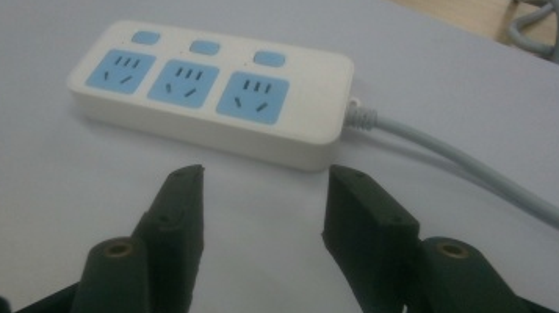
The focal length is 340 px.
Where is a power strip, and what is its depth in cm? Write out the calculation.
Pixel: (245, 96)
Endpoints: (80, 63), (342, 116)
Size in pixels = √((342 − 80)² + (116 − 63)²) = 267 px
Real size ≈ 16.4 cm
Depth = focal length × real size / size in pixels = 340 × 16.4 / 267 = 20.9 cm
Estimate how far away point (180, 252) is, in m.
0.072
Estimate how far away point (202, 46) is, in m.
0.217
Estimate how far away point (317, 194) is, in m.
0.191
